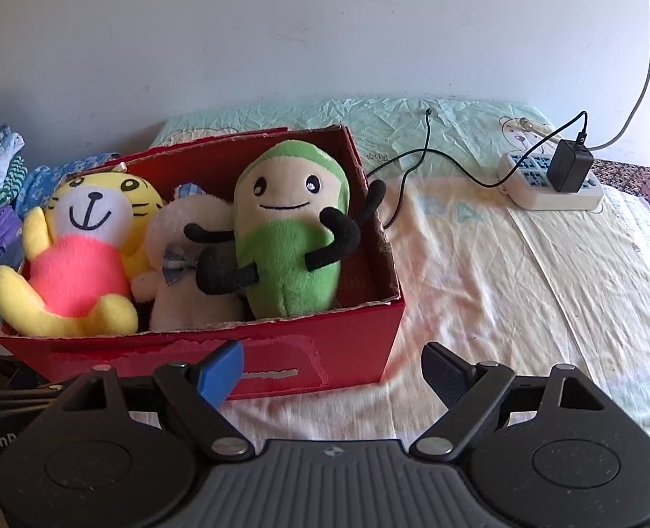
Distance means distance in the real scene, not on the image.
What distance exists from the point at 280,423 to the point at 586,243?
1.433 ft

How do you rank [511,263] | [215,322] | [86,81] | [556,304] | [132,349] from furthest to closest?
[86,81], [511,263], [556,304], [215,322], [132,349]

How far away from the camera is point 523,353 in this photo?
293 mm

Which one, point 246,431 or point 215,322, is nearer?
point 215,322

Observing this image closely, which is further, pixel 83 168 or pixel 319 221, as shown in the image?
pixel 83 168

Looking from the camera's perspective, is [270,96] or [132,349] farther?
[270,96]

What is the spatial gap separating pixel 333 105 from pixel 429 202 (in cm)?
29.3

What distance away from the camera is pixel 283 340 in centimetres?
19.7

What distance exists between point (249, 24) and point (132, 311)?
20.64 inches

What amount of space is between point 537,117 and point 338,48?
1.392 feet

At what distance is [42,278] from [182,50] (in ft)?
1.66

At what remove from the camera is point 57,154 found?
0.62 meters

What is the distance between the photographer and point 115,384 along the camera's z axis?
0.07m

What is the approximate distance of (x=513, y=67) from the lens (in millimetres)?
551

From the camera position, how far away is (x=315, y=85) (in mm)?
591

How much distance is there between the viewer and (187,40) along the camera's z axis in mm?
493

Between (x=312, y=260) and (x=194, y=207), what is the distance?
0.10 meters

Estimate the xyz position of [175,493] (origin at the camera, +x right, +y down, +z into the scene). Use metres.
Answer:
(-0.024, 0.036, 0.043)

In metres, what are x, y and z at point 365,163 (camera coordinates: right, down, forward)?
(0.058, -0.144, 0.482)

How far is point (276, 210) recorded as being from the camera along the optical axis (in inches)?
7.88

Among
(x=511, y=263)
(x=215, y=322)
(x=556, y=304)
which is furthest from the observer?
(x=511, y=263)

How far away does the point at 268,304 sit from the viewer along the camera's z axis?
0.632ft

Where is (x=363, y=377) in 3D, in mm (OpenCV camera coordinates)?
(31, 92, 272)
